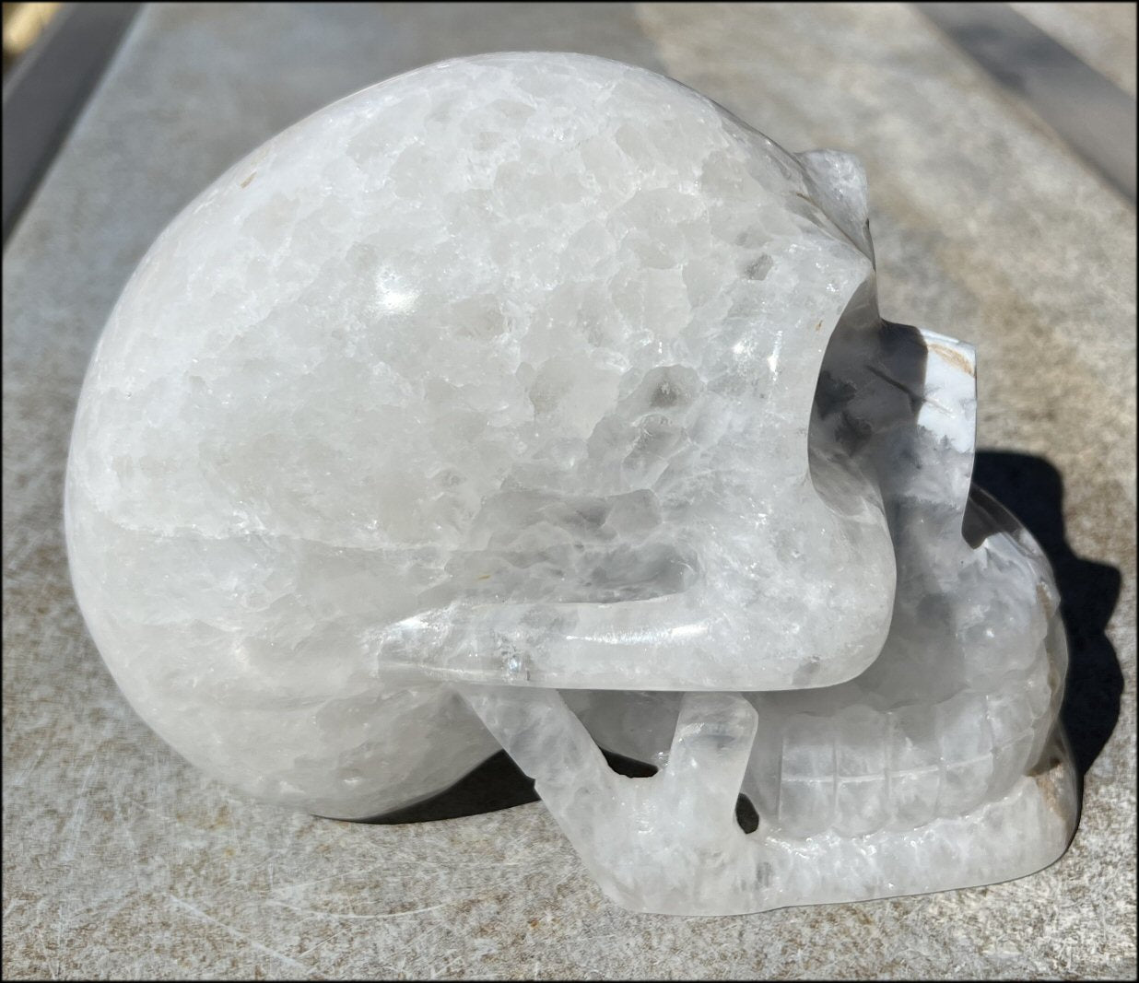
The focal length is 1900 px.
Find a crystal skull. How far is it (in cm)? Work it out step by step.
Pixel: (572, 497)
Edges: (128, 286), (1057, 737)
Apparent span = √((1057 − 128)² + (737 − 286)²) = 1033 px
Actual span ≈ 15.0 cm
Distance from the camera = focal length × actual span ÷ apparent span = 1900 × 15.0 ÷ 1033 = 27.6 cm
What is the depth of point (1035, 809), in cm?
30.4
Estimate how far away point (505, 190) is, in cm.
26.7
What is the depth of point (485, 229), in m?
0.266
